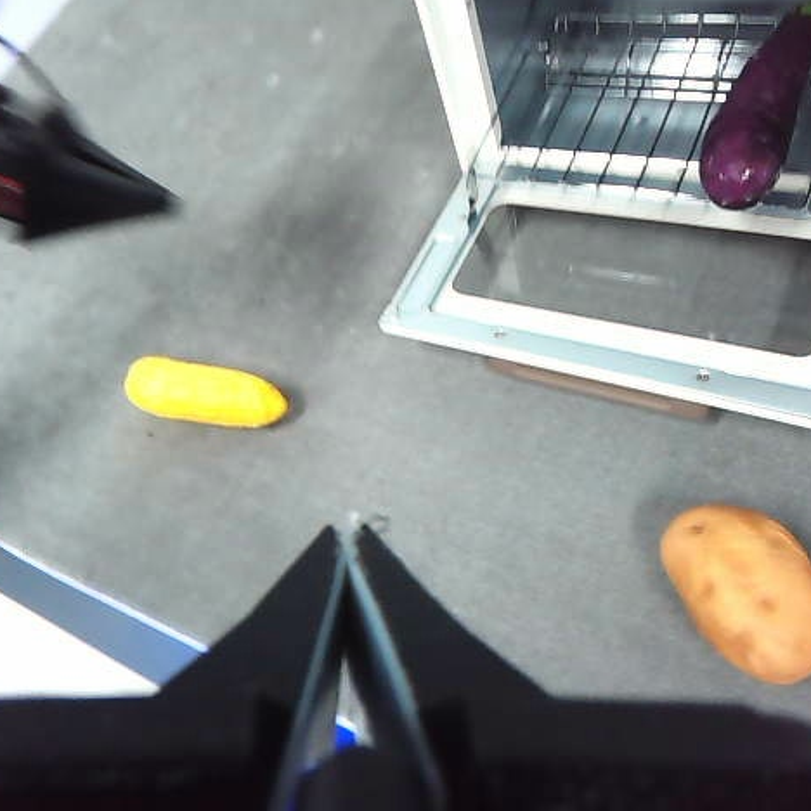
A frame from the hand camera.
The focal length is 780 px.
Q1. Do you know how wide the potato is? Round it.
A1. Approx. 6 centimeters

Q2. How far off is the eggplant from whoever took this picture? Round it.
A2. Approx. 43 centimeters

Q3. In this picture, how far from the camera is the potato? Round it.
A3. Approx. 36 centimeters

Q4. Please estimate how far the eggplant at (756, 106) lies from the potato at (751, 590). Round it.
A4. Approx. 26 centimeters

